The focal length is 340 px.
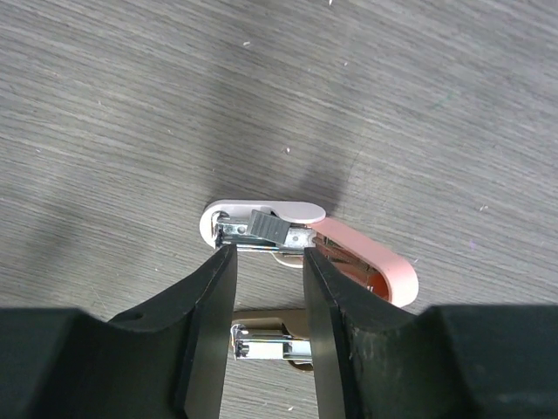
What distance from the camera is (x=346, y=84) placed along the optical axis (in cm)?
16.8

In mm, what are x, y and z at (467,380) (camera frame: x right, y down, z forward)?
(17, 15, 30)

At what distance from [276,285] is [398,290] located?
91 mm

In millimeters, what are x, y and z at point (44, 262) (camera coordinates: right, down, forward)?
(-135, 29, 199)

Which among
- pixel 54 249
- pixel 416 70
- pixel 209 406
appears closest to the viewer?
pixel 209 406

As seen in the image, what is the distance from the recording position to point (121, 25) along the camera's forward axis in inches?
6.12

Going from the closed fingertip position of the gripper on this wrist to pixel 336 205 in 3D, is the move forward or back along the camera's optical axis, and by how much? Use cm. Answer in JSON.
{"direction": "forward", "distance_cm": 4.2}

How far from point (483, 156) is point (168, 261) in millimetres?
185

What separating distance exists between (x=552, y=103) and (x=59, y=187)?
10.30 inches

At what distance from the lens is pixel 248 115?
0.564 feet

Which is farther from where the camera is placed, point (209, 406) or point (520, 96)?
point (520, 96)

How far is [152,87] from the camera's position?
0.544 ft

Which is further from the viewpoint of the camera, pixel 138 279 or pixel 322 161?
pixel 138 279

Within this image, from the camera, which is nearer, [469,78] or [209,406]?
[209,406]

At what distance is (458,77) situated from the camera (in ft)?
0.550

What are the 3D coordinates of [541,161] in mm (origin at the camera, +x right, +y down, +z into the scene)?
(146, -28, 185)

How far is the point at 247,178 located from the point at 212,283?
9.3 cm

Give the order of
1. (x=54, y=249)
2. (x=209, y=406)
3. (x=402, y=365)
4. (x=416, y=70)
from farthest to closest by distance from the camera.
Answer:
(x=54, y=249) → (x=416, y=70) → (x=209, y=406) → (x=402, y=365)

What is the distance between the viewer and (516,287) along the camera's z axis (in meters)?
0.215

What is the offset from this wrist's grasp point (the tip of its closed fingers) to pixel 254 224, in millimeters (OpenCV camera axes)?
(-8, -12, 25)

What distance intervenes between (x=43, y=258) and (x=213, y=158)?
118mm

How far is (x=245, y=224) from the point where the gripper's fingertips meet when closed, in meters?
0.034

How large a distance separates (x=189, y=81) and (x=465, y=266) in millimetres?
190

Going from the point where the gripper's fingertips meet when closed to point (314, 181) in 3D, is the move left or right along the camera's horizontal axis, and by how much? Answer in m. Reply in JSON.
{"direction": "right", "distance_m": 0.024}

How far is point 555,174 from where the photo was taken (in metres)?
0.188

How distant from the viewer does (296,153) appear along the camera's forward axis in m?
0.180

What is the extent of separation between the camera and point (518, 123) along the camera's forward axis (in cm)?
17.7
